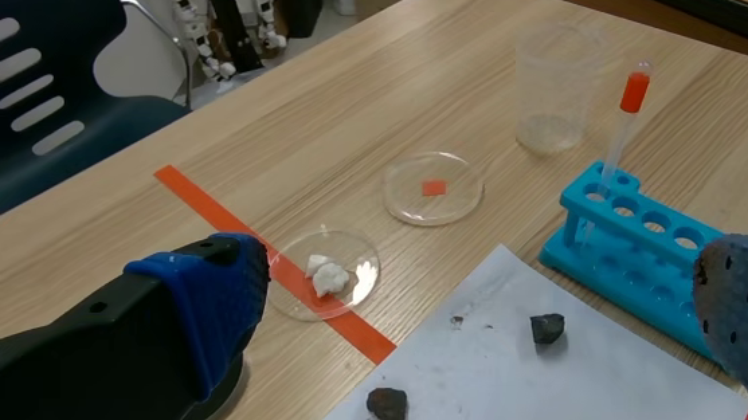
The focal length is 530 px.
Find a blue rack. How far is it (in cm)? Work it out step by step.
Position in the image: (642, 275)
Endpoints: (618, 305), (673, 209)
Size in the image = √((673 - 618)² + (305 - 209)²) = 111 px
Physical size ≈ 7.8 cm
Depth = focal length · physical size / size in the image = 530 · 7.8 / 111 = 37.2 cm
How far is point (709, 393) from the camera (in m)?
0.337
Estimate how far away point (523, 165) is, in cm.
49.3
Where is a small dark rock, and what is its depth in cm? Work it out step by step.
Position in the image: (386, 403)
Endpoints: (368, 408), (406, 408)
Size in the image = 406 - 368 = 38 px
Physical size ≈ 2.3 cm
Depth = focal length · physical size / size in the image = 530 · 2.3 / 38 = 32.1 cm
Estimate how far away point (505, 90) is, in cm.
57.7
